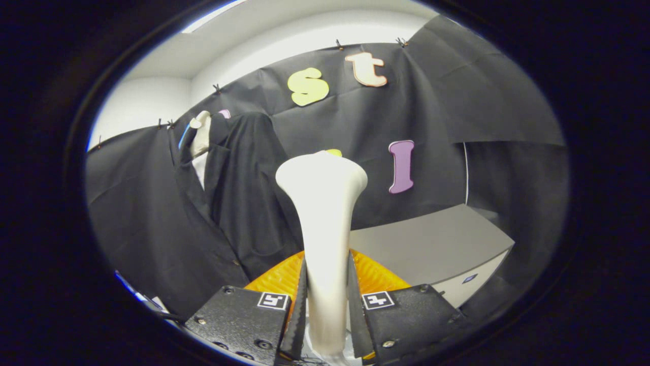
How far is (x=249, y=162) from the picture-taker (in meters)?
0.334

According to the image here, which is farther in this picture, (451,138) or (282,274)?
(451,138)

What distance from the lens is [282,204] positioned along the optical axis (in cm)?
35.5

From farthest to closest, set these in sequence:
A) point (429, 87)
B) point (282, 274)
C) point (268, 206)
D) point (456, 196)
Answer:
point (456, 196) > point (429, 87) > point (268, 206) > point (282, 274)

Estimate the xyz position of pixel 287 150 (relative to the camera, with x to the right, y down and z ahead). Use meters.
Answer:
(-0.189, -0.207, 0.735)

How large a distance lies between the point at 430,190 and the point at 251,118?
0.871 m

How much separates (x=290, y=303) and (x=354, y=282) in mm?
41

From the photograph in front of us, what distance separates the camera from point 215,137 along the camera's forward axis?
1.061 ft

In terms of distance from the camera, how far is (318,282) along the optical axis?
10.4cm

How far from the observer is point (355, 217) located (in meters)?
0.830

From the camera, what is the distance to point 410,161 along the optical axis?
0.758 m

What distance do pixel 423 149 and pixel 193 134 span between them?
96.9 centimetres

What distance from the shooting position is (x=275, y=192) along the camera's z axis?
13.53 inches

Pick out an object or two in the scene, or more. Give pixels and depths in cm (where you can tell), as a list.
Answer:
- dark garment [238, 203]: 34.7 cm
- garment steamer [325, 229]: 12.7 cm
- grey box [431, 244]: 38.8 cm
- pale hanger [201, 133]

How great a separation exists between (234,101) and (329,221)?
3.273 ft

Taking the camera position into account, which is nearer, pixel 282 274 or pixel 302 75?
pixel 282 274

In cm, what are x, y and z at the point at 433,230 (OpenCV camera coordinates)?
(33.2, 14.6, 43.7)

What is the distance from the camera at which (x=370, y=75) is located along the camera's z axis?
60.1 centimetres
